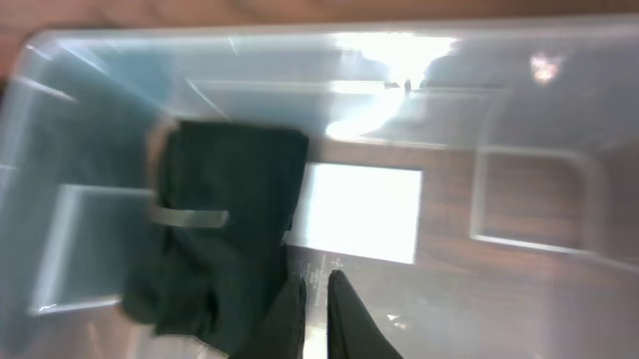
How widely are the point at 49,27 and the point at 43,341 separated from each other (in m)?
0.41

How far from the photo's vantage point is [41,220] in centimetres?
21.1

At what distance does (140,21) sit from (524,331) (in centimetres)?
48.1

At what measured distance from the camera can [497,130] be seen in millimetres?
220

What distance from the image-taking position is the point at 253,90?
8.45 inches

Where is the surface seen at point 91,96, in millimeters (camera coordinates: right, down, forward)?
(-158, -58, 225)

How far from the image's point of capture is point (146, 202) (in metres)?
0.28

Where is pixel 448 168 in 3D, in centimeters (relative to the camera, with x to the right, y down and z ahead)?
(10.4, -0.8, 25.4)

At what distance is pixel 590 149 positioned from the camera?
0.745 feet

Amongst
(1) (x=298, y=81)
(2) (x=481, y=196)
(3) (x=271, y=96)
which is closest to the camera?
(1) (x=298, y=81)

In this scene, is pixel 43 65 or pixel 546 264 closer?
pixel 43 65

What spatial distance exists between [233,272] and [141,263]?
0.09 metres

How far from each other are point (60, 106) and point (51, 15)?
0.33 m

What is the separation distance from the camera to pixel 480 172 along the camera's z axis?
247 millimetres

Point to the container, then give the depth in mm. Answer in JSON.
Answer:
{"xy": [528, 208], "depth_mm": 234}

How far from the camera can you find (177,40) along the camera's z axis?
178mm

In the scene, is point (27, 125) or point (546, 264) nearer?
point (27, 125)

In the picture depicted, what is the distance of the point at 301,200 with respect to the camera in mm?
283
